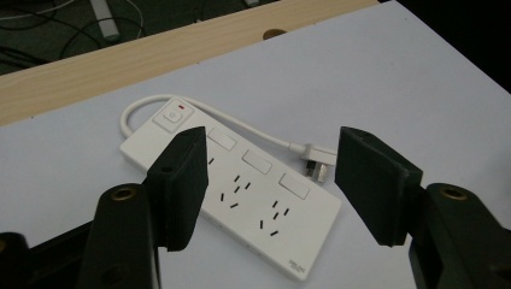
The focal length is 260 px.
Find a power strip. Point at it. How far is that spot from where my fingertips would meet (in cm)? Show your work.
Where the fingertips would meet: at (279, 159), depth: about 11.2 cm
Power strip: at (270, 207), depth: about 24.4 cm
Forward = object depth - fingertip depth = 24.4 - 11.2 = 13.2 cm
Right of the fingertips: about 0.4 cm
Down from the fingertips: about 5.3 cm
Total distance = sqrt(forward^2 + right^2 + down^2) = sqrt(13.2^2 + 0.4^2 + 5.3^2) = 14.2 cm
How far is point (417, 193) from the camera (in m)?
0.076
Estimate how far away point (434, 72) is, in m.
0.389
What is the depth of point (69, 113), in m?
0.295
